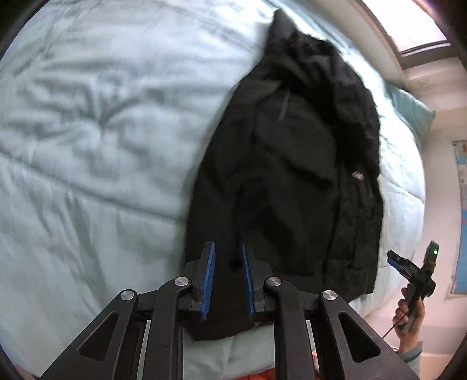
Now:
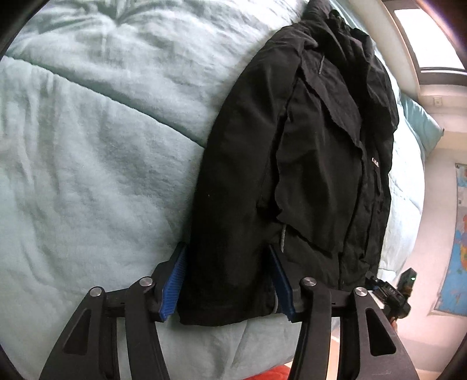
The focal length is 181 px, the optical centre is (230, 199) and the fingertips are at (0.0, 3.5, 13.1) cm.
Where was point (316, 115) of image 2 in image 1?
[274, 170]
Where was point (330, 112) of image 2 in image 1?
[292, 157]
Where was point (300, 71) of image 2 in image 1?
[253, 136]
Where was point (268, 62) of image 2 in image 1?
[217, 146]
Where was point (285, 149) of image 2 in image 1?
[246, 212]
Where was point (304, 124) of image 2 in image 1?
[259, 188]
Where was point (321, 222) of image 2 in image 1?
[290, 255]
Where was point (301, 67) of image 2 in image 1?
[254, 130]
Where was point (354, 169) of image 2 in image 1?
[326, 197]
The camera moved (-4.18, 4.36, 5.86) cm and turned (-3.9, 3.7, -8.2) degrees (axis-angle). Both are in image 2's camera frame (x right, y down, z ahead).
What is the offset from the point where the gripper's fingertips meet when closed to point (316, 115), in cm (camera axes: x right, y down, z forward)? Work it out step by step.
In image 1: (274, 170)
Lens distortion: too large to triangulate
Estimated depth ≈ 14.7 cm
Right of the camera ≈ 8.3 cm
Down from the camera ≈ -8.1 cm
From the fingertips = (right, down, depth) - fingertips = (8.3, -8.1, 14.7) - (0.0, 3.5, 13.1) = (8.3, -11.6, 1.6) cm
If I closed now, would that point be between the fingertips? no
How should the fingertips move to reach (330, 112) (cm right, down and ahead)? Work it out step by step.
In image 1: (292, 157)
Lens distortion: too large to triangulate
Estimated depth ≈ 16.8 cm
Right of the camera ≈ 11.5 cm
Down from the camera ≈ -10.1 cm
From the fingertips = (right, down, depth) - fingertips = (11.5, -10.1, 16.8) - (0.0, 3.5, 13.1) = (11.5, -13.6, 3.7) cm
If I closed now, would that point be between the fingertips? no
